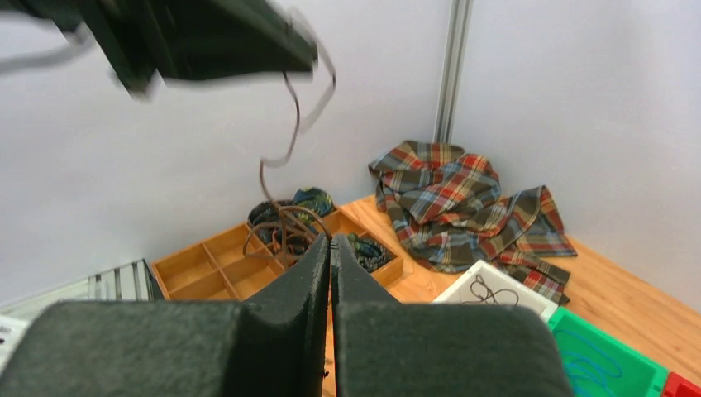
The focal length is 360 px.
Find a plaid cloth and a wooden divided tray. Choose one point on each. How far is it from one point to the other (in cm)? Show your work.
Plaid cloth: at (460, 225), depth ≈ 68.3 cm
Wooden divided tray: at (207, 272), depth ≈ 63.0 cm
Gap in the image plane ≈ 47.3 cm
Depth gap = 68.3 − 63.0 = 5.3 cm
Straight-line distance = √(gap in the image plane² + depth gap²) = √(47.3² + 5.3²) = 47.6 cm
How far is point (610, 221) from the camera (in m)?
0.627
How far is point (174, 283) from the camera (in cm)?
60.8
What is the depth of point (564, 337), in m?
0.466
